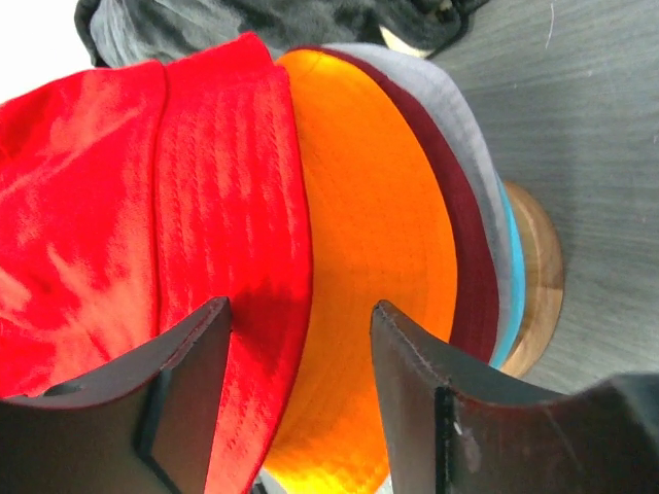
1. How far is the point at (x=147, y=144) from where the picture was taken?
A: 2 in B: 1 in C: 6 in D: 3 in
C: 6 in
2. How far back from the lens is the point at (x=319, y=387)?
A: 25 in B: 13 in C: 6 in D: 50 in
C: 6 in
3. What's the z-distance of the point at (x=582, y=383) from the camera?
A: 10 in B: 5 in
A: 10 in
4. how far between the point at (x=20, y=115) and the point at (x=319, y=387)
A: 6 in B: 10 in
A: 6 in
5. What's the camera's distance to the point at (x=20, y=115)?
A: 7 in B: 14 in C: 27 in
A: 7 in
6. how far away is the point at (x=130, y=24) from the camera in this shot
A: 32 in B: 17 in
B: 17 in
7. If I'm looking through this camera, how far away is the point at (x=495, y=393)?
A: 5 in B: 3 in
B: 3 in
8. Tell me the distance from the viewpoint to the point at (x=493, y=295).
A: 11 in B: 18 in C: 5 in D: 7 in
D: 7 in
